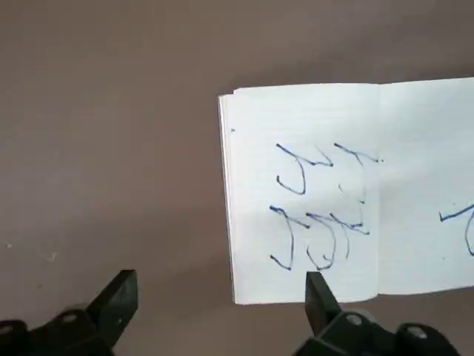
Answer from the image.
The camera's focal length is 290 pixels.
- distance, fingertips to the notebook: 17.3 centimetres
